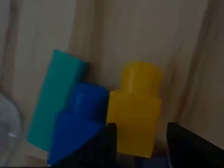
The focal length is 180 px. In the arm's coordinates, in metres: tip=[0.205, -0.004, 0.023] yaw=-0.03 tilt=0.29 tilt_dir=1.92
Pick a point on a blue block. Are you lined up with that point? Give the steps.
Blue block: pixel (78, 125)
Spot straight below the gripper: (144, 132)
Gap right in the image ~ -0.043 m
Gap up in the image ~ 0.003 m
Image right, in the arm's axes = (cos(yaw), sin(yaw)) = (cos(-0.03), sin(-0.03)) = (1.000, -0.030)
Image up, in the arm's axes = (-sin(yaw), cos(yaw)) = (0.030, 1.000)
Move = gap right * image right + gap up * image up = -0.043 * (1.000, -0.030) + 0.003 * (0.030, 1.000) = (-0.043, 0.004) m
Target = tip + move = (0.205, -0.004) + (-0.043, 0.004) = (0.162, 0.000) m
Distance to move = sqrt((-0.043)**2 + 0.004**2) = 0.043 m
Lined up (within 0.02 m)? 0.043 >= 0.02, so no
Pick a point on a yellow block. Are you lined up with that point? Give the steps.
Yellow block: pixel (135, 111)
Spot straight below the gripper: (144, 132)
Gap right in the image ~ -0.005 m
Gap up in the image ~ 0.013 m
Image right, in the arm's axes = (cos(yaw), sin(yaw)) = (cos(-0.03), sin(-0.03)) = (1.000, -0.030)
Image up, in the arm's axes = (-sin(yaw), cos(yaw)) = (0.030, 1.000)
Move = gap right * image right + gap up * image up = -0.005 * (1.000, -0.030) + 0.013 * (0.030, 1.000) = (-0.005, 0.013) m
Target = tip + move = (0.205, -0.004) + (-0.005, 0.013) = (0.200, 0.009) m
Distance to move = sqrt((-0.005)**2 + 0.013**2) = 0.014 m
Lined up (within 0.02 m)? 0.014 < 0.02, so yes
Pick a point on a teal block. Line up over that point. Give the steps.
Teal block: pixel (55, 100)
Spot straight below the gripper: (144, 132)
Gap right in the image ~ -0.066 m
Gap up in the image ~ 0.018 m
Image right, in the arm's axes = (cos(yaw), sin(yaw)) = (cos(-0.03), sin(-0.03)) = (1.000, -0.030)
Image up, in the arm's axes = (-sin(yaw), cos(yaw)) = (0.030, 1.000)
Move = gap right * image right + gap up * image up = -0.066 * (1.000, -0.030) + 0.018 * (0.030, 1.000) = (-0.065, 0.020) m
Target = tip + move = (0.205, -0.004) + (-0.065, 0.020) = (0.140, 0.016) m
Distance to move = sqrt((-0.065)**2 + 0.020**2) = 0.068 m
Lined up already (within 0.02 m)? 0.068 >= 0.02, so no
